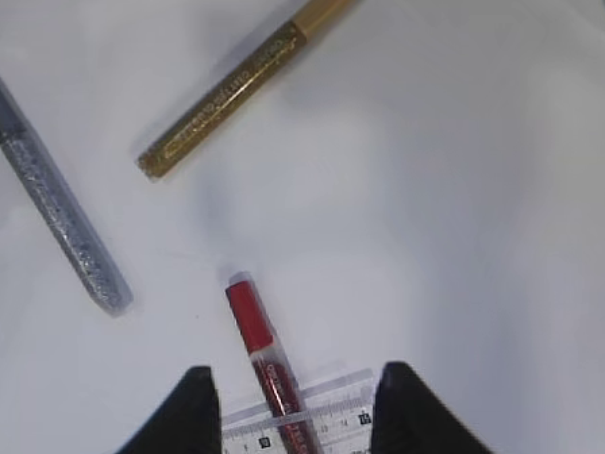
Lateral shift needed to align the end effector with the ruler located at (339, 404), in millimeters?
25 mm to the right.
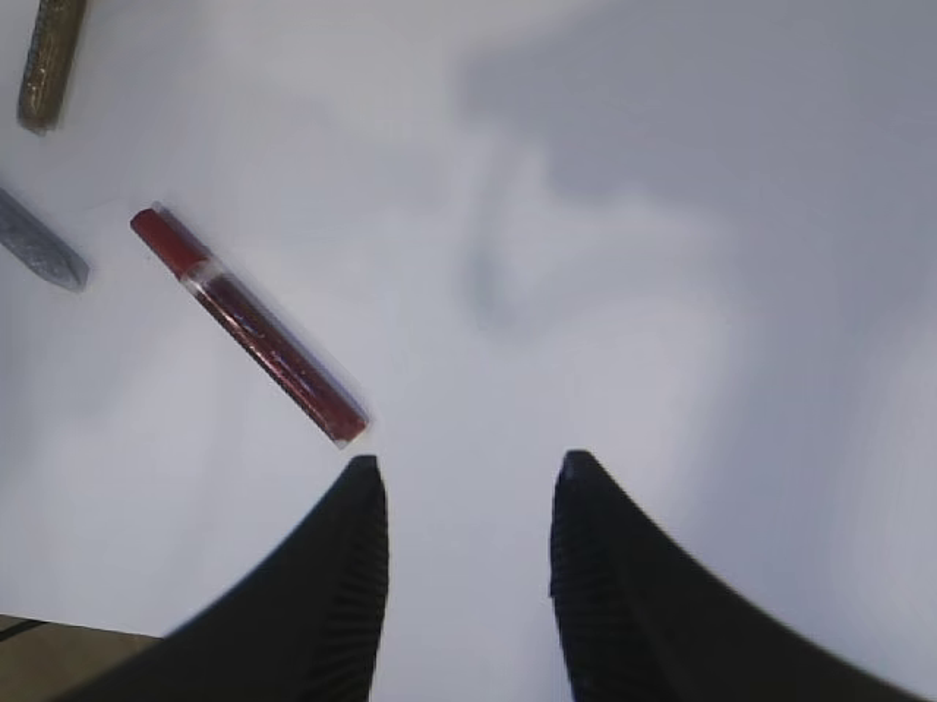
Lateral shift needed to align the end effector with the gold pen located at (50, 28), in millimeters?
167 mm to the left.
